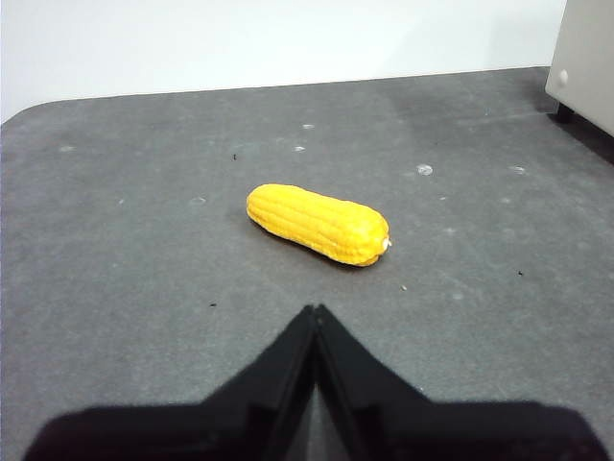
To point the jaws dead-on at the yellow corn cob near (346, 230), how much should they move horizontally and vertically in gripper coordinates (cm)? 2.2 right, 3.5 down
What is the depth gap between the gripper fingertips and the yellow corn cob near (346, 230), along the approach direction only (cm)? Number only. 17.9
